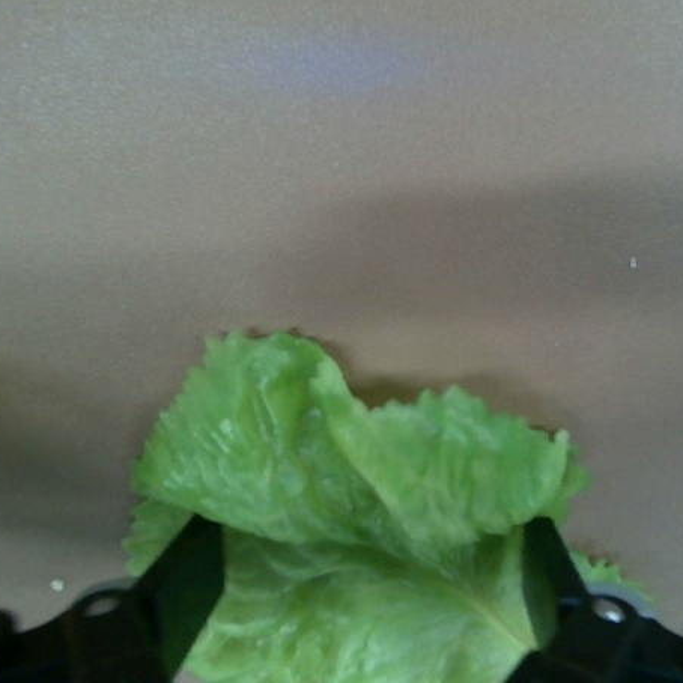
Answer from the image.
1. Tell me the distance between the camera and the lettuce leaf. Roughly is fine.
14 cm
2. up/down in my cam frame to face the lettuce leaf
Up
